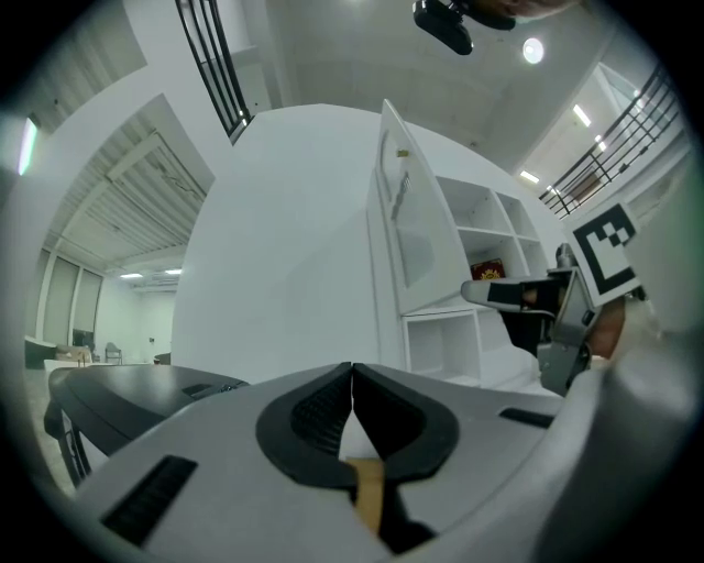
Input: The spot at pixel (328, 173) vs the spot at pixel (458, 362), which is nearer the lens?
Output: The spot at pixel (458, 362)
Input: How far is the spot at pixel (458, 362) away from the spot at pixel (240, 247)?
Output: Approx. 46.4 in
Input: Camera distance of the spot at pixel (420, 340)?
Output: Approx. 26.9 in
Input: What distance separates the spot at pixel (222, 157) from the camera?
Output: Approx. 40.0 in
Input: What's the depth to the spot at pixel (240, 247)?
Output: Approx. 31.7 in
